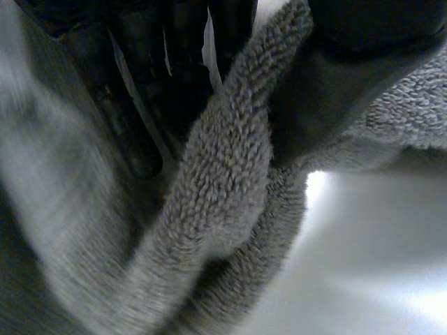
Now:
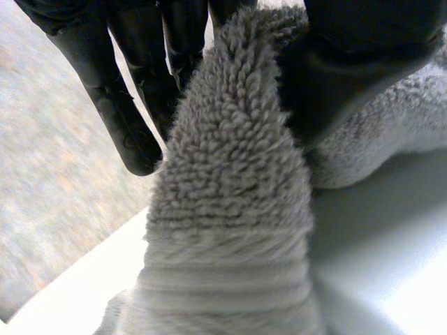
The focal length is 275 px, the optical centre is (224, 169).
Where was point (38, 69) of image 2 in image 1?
out of view
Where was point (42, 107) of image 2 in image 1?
out of view
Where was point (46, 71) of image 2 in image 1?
out of view
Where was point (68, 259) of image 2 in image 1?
out of view
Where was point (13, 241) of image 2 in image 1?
out of view
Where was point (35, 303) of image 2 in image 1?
out of view
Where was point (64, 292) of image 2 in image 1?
out of view
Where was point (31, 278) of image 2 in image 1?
out of view
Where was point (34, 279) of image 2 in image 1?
out of view
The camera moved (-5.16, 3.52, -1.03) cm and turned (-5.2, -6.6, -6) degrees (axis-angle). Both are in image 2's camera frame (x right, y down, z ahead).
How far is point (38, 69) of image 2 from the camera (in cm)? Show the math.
Match in image 1: out of view, so can't triangulate
Depth by eye ≈ 53.8 cm
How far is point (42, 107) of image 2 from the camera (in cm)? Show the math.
Match in image 1: out of view, so can't triangulate
Depth by eye ≈ 54.6 cm
